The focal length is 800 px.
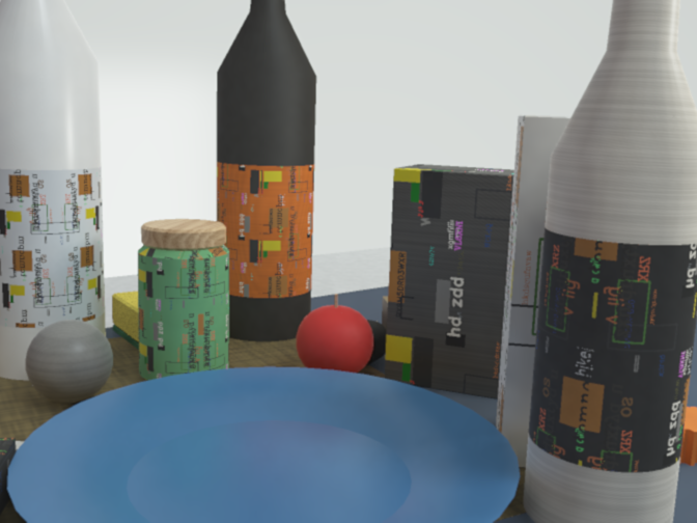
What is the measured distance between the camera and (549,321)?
393mm

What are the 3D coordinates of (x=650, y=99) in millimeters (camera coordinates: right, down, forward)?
(136, -73, 359)

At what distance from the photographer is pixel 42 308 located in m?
0.586

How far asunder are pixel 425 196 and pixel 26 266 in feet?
0.958

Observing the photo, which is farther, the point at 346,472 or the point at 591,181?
the point at 346,472

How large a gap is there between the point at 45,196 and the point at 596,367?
1.310ft

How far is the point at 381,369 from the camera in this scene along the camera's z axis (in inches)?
25.38

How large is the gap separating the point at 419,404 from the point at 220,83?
33.5 cm

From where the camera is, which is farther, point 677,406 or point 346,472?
point 346,472

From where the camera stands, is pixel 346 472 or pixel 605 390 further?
pixel 346 472

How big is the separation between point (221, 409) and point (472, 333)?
188 mm

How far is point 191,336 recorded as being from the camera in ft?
1.880

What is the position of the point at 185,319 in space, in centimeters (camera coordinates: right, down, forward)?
(-11.6, 4.1, 56.9)

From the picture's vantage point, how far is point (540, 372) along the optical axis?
15.82 inches

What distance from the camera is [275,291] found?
2.308ft

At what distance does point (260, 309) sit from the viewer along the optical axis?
70.4 centimetres

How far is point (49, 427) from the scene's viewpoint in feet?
1.506

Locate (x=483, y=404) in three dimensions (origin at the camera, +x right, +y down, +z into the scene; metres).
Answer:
(0.098, 0.103, 0.576)

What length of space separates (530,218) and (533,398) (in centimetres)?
10.1

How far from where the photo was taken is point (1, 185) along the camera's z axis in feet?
1.868

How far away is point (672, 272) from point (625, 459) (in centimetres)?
9.1
